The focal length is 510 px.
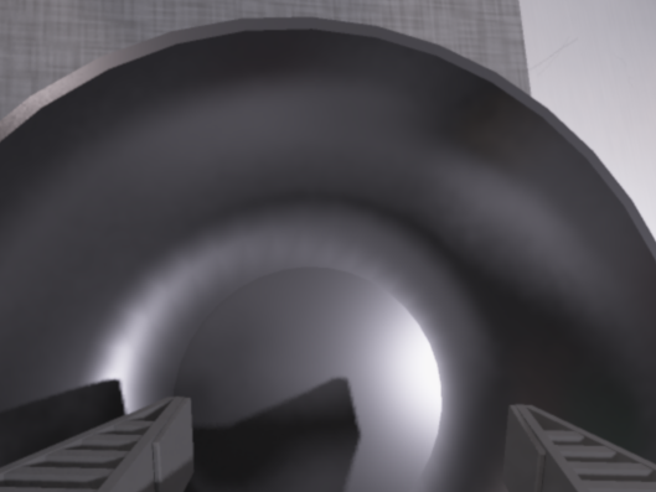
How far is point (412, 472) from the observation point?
139mm

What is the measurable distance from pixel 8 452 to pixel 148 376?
33mm

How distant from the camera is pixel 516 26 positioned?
177 mm

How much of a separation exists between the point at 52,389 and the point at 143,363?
2.1cm

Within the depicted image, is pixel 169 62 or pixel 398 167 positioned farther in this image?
pixel 398 167

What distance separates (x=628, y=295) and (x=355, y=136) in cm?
8.2

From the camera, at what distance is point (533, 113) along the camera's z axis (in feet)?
0.403

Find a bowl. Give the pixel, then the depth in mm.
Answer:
[311, 288], 144 mm

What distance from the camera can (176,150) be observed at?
12.7 cm

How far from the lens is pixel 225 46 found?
115 millimetres

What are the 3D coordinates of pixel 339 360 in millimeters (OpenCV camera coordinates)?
(3, 32, 141)

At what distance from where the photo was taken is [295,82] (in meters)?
0.127

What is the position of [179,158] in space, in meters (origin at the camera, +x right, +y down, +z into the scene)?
(-0.037, -0.022, 0.128)

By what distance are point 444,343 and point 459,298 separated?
0.047ft

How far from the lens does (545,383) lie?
139 millimetres

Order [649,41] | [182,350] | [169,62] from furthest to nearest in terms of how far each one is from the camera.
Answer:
[649,41]
[182,350]
[169,62]

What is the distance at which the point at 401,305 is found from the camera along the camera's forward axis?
147mm

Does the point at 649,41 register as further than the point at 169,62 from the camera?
Yes
